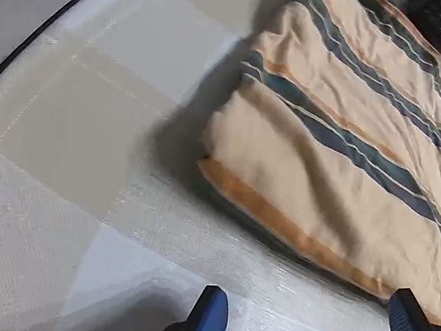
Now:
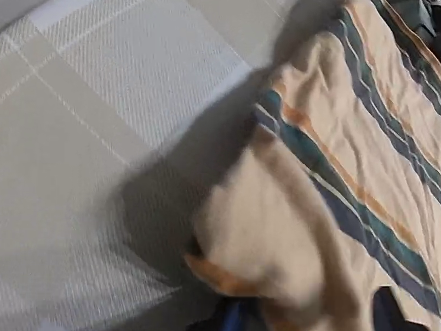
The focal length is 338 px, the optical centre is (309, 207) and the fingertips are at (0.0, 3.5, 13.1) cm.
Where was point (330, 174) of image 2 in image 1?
[312, 107]
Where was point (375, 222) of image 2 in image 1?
[359, 142]
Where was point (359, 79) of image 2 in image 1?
[328, 36]
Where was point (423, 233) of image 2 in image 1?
[409, 156]
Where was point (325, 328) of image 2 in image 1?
[321, 221]
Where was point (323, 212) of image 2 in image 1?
[303, 131]
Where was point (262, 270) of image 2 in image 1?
[253, 171]
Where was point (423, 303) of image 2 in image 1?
[416, 209]
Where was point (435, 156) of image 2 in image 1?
[413, 94]
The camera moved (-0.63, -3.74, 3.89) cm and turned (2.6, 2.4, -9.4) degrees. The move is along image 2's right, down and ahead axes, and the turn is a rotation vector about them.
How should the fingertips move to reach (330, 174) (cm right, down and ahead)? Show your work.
Same point in image 1: (312, 107)
Lens distortion: too large to triangulate
Depth by eye ≈ 18.5 cm
Right of the camera = (x − centre x) × depth / focal length = (330 − 309) × 18.5 / 338 = 1.1 cm
Down from the camera = (y − centre y) × depth / focal length = (174 − 207) × 18.5 / 338 = -1.8 cm
Offset = (right, down, depth) − fingertips = (1.1, -1.8, 18.5) − (0.0, 3.5, 13.1) = (1.1, -5.3, 5.4) cm
Between the fingers? no
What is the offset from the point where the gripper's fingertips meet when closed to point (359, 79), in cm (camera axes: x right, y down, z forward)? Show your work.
Same point in image 1: (328, 36)
Lens distortion: too large to triangulate
Depth by eye ≈ 24.0 cm
Right of the camera ≈ 3.7 cm
Down from the camera ≈ -9.6 cm
Offset = (right, down, depth) − fingertips = (3.7, -9.6, 24.0) − (0.0, 3.5, 13.1) = (3.7, -13.1, 10.9) cm
Between the fingers? no
